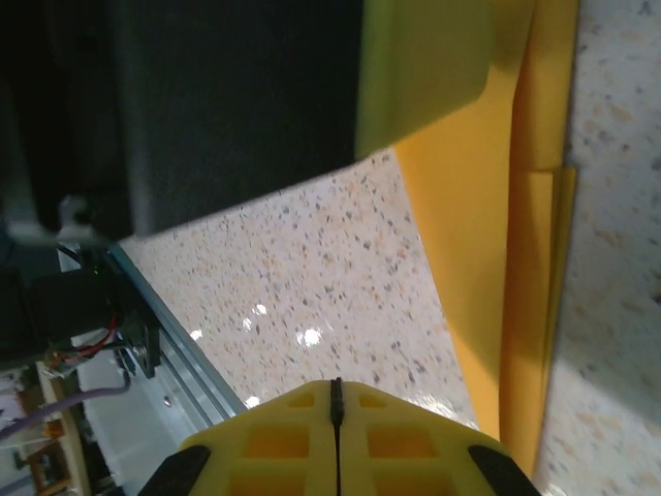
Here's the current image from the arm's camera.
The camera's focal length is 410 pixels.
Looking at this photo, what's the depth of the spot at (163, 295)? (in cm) 31.1
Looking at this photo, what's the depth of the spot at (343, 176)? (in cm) 14.1
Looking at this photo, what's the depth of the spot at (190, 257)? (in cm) 25.6
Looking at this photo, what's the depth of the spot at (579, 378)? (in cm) 9.7
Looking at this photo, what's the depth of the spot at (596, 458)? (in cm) 9.8
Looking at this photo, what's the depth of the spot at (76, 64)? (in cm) 5.7
